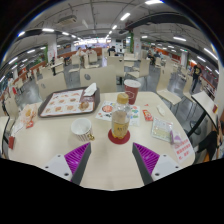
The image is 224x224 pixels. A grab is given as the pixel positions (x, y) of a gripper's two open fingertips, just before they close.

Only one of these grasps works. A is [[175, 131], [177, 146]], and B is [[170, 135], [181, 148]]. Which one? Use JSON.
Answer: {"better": "A", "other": "finger_hits_object"}

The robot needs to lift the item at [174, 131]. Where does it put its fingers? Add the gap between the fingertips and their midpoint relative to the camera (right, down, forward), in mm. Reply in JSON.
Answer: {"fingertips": [[168, 140], [182, 143]], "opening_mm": 90, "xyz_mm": [285, 138, 294]}

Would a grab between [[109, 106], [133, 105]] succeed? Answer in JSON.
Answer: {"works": true}

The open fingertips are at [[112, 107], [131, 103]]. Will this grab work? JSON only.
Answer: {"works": true}

